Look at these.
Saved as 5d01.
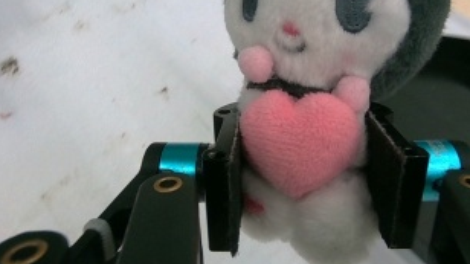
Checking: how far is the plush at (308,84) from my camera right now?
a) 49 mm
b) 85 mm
b) 85 mm

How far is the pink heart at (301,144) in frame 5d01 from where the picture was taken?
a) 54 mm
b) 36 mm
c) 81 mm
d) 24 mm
c) 81 mm

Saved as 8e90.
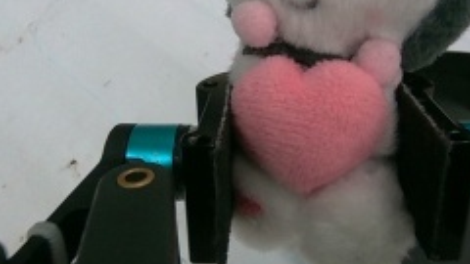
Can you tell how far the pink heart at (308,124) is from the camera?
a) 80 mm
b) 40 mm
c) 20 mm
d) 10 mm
a) 80 mm

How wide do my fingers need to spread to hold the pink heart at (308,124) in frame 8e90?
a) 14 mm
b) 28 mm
b) 28 mm

